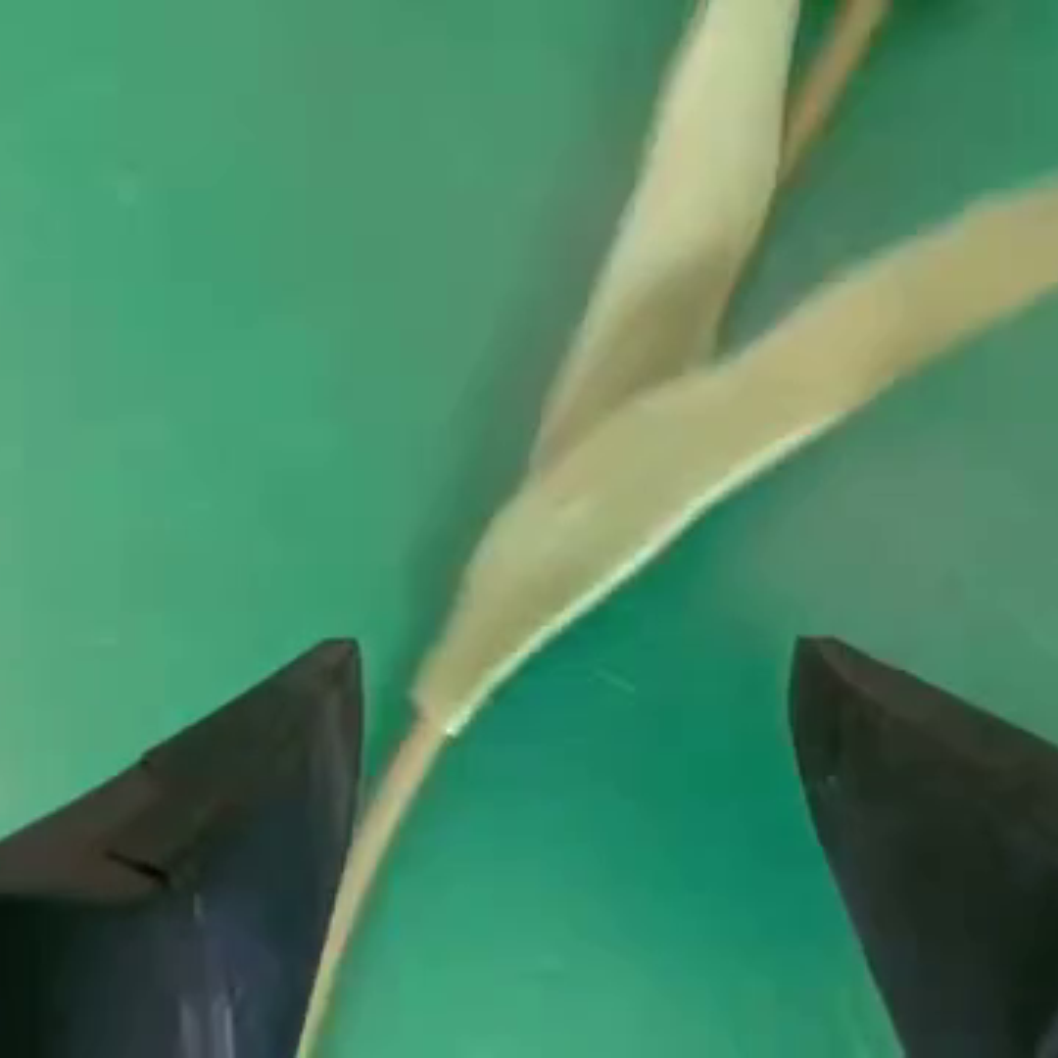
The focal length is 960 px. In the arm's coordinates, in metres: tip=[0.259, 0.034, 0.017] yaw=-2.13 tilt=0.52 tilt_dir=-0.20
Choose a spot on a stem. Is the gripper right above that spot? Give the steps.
Stem: at (424, 739)
Going straight down, the gripper lands at: (598, 678)
Error right in the image ≈ -0.024 m
Error up in the image ≈ -0.008 m
Image right, in the arm's axes = (cos(yaw), sin(yaw)) = (cos(-2.13), sin(-2.13)) = (-0.531, -0.848)
Image up, in the arm's axes = (-sin(yaw), cos(yaw)) = (0.848, -0.531)
Move = error right * image right + error up * image up = -0.024 * (-0.531, -0.848) + (-0.008) * (0.848, -0.531) = (0.006, 0.025) m
Target = tip + move = (0.259, 0.034) + (0.006, 0.025) = (0.265, 0.059) m
Length of the move = sqrt(0.006^2 + 0.025^2) = 0.026 m
Lined up (within 0.02 m)? 0.026 >= 0.02, so no
